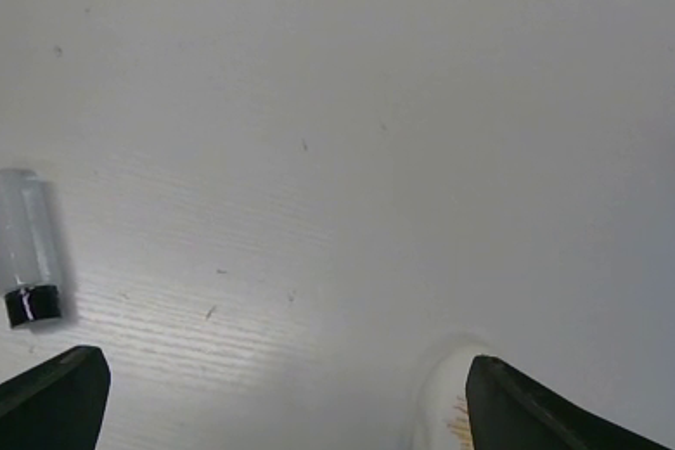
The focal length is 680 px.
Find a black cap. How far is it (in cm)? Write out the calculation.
Pixel: (33, 307)
Edges: (8, 311), (60, 298)
Apparent size = sqrt((60 - 8)^2 + (311 - 298)^2) = 54 px
Physical size ≈ 2.9 cm
Distance from the camera = focal length * physical size / apparent size = 680 * 2.9 / 54 = 36.5 cm
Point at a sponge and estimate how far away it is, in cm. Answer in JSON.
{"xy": [449, 433], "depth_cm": 39.1}
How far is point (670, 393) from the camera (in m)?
0.426
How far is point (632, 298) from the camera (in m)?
0.432
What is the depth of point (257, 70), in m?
0.438
